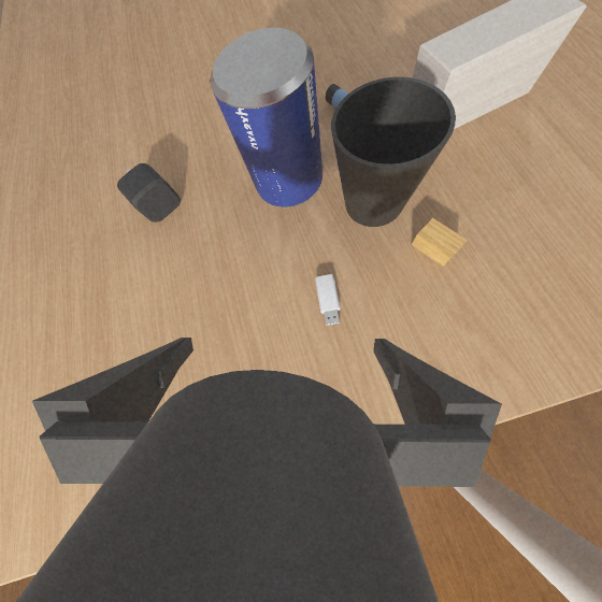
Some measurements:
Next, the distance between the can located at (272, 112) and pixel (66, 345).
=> It comes to 295 mm.
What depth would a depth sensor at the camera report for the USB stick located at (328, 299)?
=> Approximately 217 mm.
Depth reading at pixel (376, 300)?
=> Approximately 220 mm.
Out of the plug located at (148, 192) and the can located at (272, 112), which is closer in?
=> It looks like the can is nearer.
